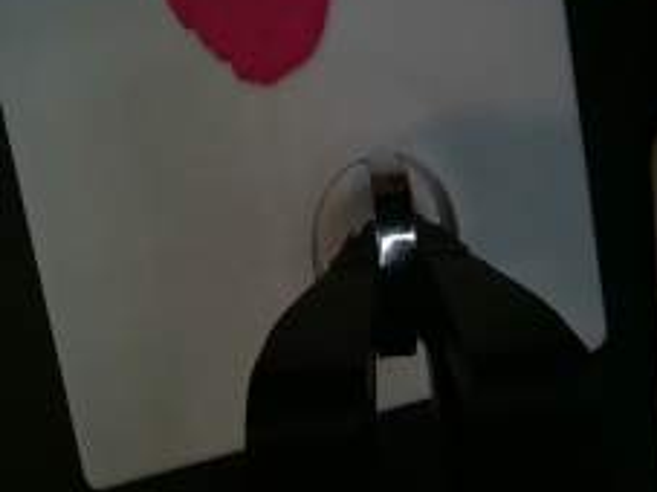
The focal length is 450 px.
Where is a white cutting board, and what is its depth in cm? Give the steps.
Location: (172, 201)
Edges: (16, 159), (570, 85)
Span in the image = sqrt((570 - 16)**2 + (159 - 85)**2) = 559 px
Physical span ~ 25.7 cm
Distance = focal length * physical span / span in the image = 450 * 25.7 / 559 = 20.7 cm
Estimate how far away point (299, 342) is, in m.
0.08
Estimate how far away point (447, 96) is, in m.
0.21
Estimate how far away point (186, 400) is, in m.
0.22
